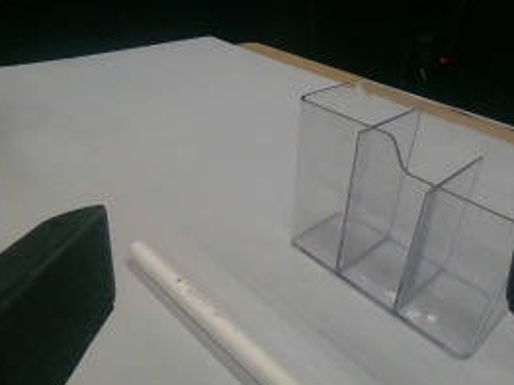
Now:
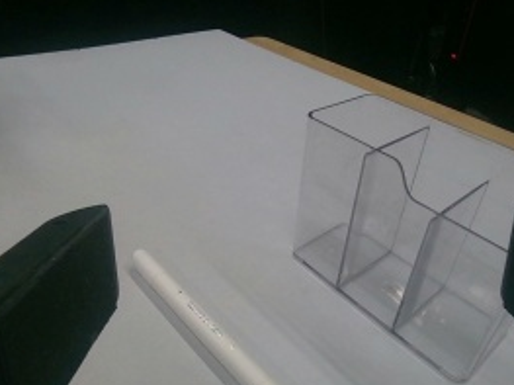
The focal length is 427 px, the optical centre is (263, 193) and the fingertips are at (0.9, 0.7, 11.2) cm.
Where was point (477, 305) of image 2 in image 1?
[477, 284]
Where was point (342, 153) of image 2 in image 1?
[337, 132]
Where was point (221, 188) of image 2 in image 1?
[217, 183]
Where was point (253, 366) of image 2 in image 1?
[254, 348]
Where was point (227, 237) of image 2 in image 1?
[224, 229]
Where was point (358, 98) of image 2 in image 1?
[351, 82]
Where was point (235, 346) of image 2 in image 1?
[236, 330]
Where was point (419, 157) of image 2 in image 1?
[413, 134]
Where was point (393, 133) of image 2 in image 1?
[388, 113]
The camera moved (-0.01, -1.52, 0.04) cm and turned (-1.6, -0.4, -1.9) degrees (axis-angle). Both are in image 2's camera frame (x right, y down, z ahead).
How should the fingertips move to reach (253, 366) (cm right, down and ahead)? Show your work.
In image 1: (254, 348)
Lens distortion: small
Corrected for the turn = (254, 348) rotated by (1.6, 0.4, 1.9) degrees = (252, 334)
Shift in y = 334 − 366 = -32 px
Pixels from centre = 334 − 193 = 141 px
Depth = (focal length × move down − pixels from centre × move ahead) ÷ shift = (427 × (-1.52) − 141 × 0.04) ÷ (-32) = (-649.04 − 5.64) ÷ (-32) = -654.68 ÷ (-32) = 20.5 cm
Right of the camera = (x − centre x) × depth ÷ focal length = (253 − 263) × 20.5 ÷ 427 = -0.5 cm
Down from the camera = (y − centre y) × depth ÷ focal length = (366 − 193) × 20.5 ÷ 427 = 8.3 cm
Offset = (right, down, depth) − fingertips = (-0.5, 8.3, 20.5) − (0.9, 0.7, 11.2) = (-1.4, 7.6, 9.3) cm
Between the fingers? no
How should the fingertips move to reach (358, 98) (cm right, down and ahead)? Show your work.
In image 1: (351, 82)
Lens distortion: small
Corrected for the turn = (351, 82) rotated by (1.6, 0.4, 1.9) degrees = (359, 72)
Shift in y = 72 − 98 = -26 px
Pixels from centre = 72 − 193 = -121 px
Depth = (focal length × move down − pixels from centre × move ahead) ÷ shift = (427 × (-1.52) − (-121) × 0.04) ÷ (-26) = (-649.04 − (-4.84)) ÷ (-26) = -644.2 ÷ (-26) = 24.8 cm
Right of the camera = (x − centre x) × depth ÷ focal length = (358 − 263) × 24.8 ÷ 427 = 5.5 cm
Down from the camera = (y − centre y) × depth ÷ focal length = (98 − 193) × 24.8 ÷ 427 = -5.5 cm
Offset = (right, down, depth) − fingertips = (5.5, -5.5, 24.8) − (0.9, 0.7, 11.2) = (4.6, -6.2, 13.6) cm
Between the fingers? no
